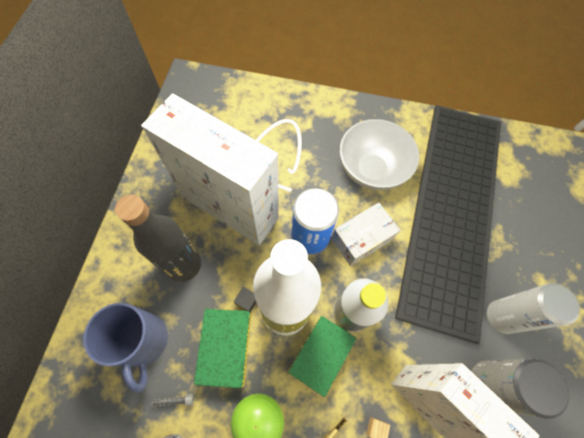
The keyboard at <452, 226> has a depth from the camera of 63.0 cm.
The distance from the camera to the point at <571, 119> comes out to 150.5 cm.
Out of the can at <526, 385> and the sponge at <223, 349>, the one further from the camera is the sponge.
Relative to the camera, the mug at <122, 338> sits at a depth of 55.6 cm.
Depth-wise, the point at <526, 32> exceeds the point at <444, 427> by 122.0 cm.
